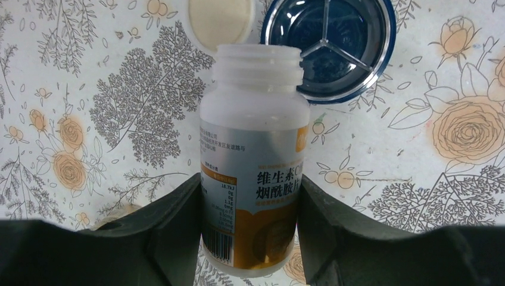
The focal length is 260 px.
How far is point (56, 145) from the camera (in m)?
0.244
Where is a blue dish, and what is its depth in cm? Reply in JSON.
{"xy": [340, 31], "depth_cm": 15.0}
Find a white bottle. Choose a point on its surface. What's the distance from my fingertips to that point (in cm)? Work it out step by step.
Where the fingertips would meet: at (249, 178), depth: about 14.9 cm
White bottle: at (255, 111), depth: about 9.6 cm
Forward = object depth - fingertip depth = 9.6 - 14.9 = -5.3 cm
Right of the fingertips: about 0.3 cm
Down from the fingertips: about -3.1 cm
Total distance = sqrt(forward^2 + right^2 + down^2) = sqrt((-5.3)^2 + 0.3^2 + (-3.1)^2) = 6.1 cm
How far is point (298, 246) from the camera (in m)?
0.205
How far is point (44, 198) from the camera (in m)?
0.269
